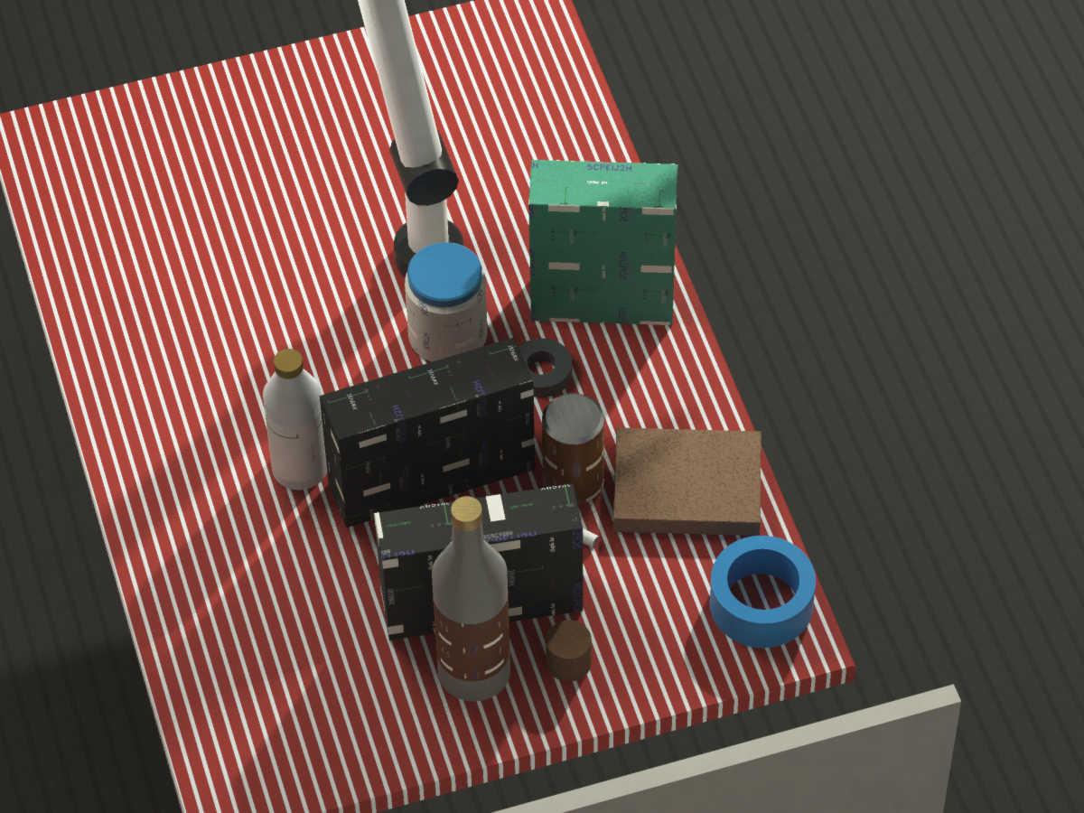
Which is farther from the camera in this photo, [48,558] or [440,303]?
[48,558]

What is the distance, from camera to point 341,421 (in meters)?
3.733

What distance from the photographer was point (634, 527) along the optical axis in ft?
12.588

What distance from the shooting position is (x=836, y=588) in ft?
15.378

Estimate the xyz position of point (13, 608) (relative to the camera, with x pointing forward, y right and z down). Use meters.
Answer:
(4.682, -0.692, 0.264)

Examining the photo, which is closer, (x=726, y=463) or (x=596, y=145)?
(x=726, y=463)

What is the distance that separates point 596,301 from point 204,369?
1.451 feet

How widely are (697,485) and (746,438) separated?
82 millimetres

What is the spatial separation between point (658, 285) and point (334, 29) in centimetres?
145.0

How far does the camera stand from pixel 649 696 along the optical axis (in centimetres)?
372.6

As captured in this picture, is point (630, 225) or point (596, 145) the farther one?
point (596, 145)

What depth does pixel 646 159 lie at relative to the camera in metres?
5.115

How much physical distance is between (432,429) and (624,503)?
0.757 ft

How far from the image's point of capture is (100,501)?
3876 millimetres

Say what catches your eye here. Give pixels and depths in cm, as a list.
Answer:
- bottle [471, 610]: 358.1 cm

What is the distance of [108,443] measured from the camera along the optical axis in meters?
3.921

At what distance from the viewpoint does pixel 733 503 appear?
12.583 feet

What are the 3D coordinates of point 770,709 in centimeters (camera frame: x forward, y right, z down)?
(458.1, 29.3, 38.8)
